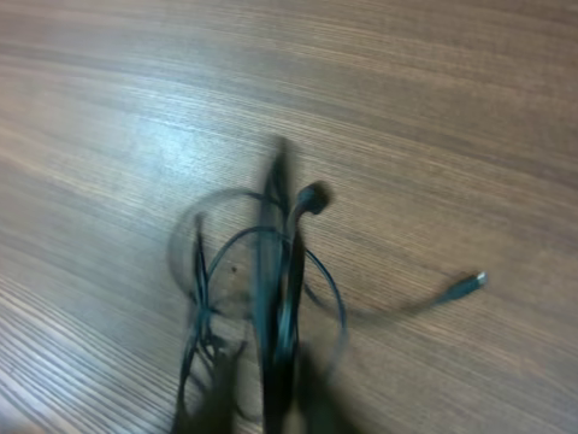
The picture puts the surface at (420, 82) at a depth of 35.4 cm.
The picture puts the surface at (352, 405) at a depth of 32.4 cm.
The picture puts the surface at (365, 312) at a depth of 33.3 cm.
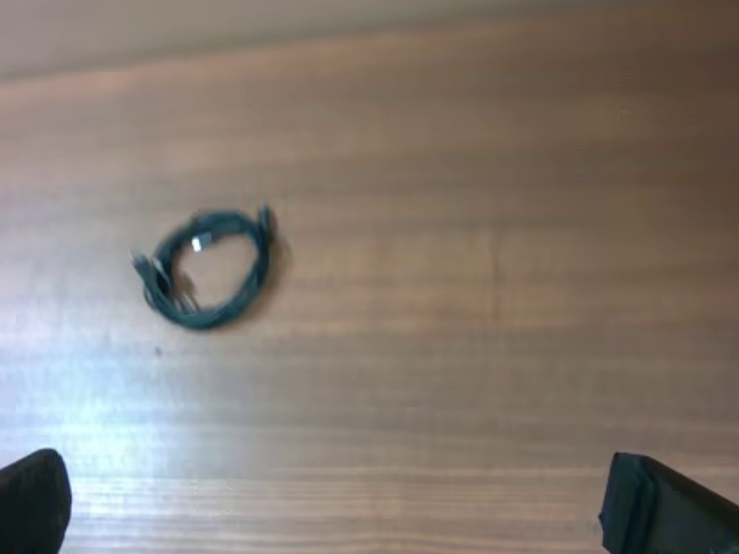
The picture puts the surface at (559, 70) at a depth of 62.5 cm.
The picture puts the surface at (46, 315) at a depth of 56.6 cm.
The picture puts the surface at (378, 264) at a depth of 54.6 cm.
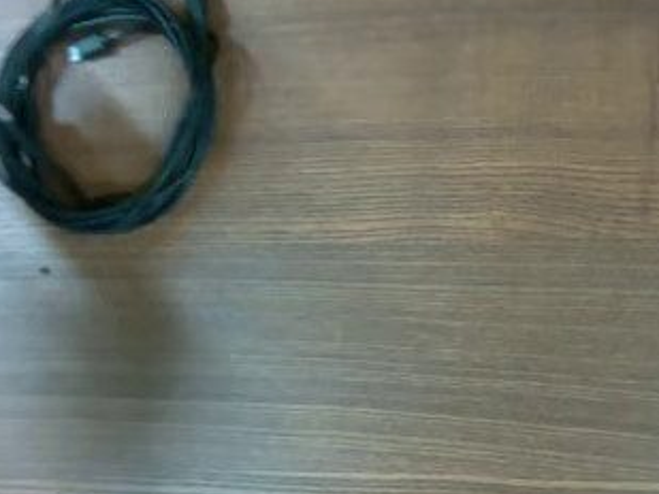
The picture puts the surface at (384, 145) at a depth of 35.2 cm.
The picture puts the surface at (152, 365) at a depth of 38.3 cm.
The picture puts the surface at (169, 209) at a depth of 38.2 cm.
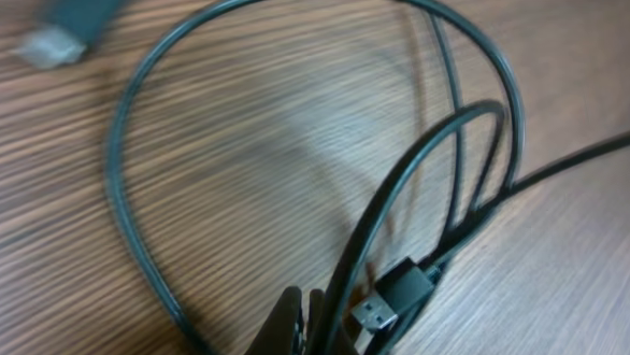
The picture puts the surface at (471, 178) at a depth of 18.9 cm.
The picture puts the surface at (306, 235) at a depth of 12.8 cm.
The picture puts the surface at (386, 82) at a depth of 15.9 cm.
